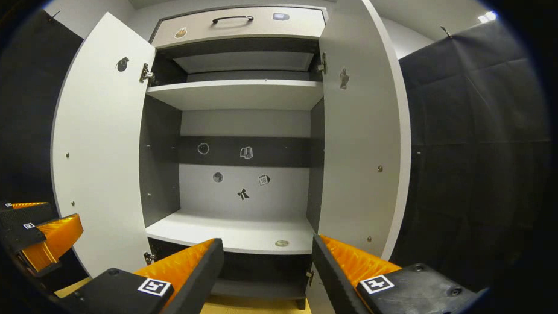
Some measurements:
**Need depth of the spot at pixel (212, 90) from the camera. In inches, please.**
17.8 in.

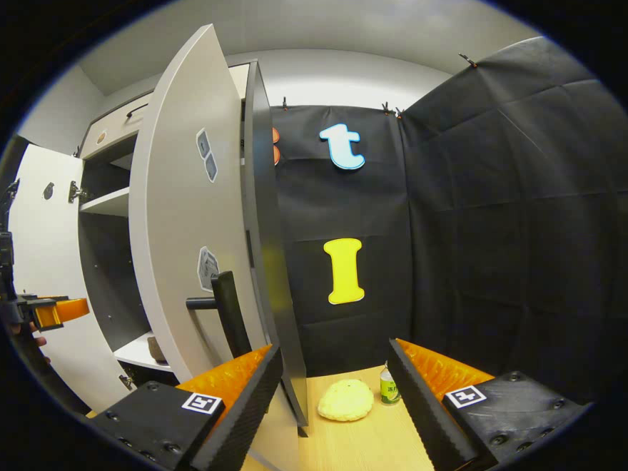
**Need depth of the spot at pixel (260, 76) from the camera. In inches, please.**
17.0 in.

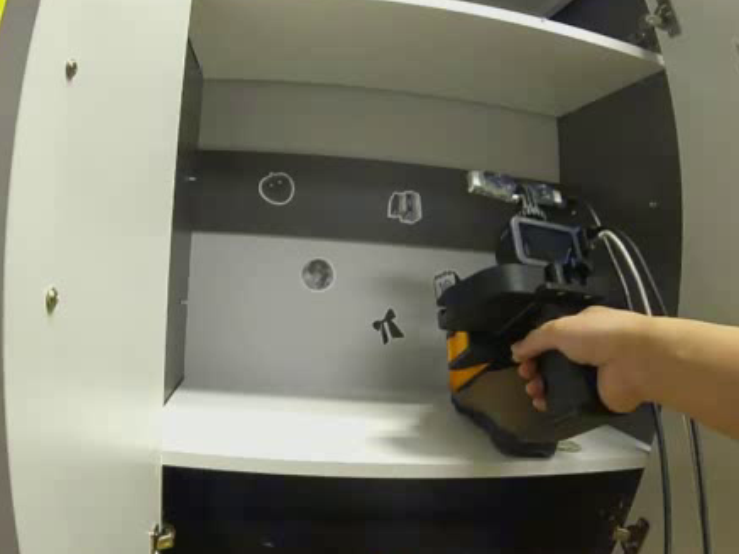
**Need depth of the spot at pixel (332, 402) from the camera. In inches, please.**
23.6 in.

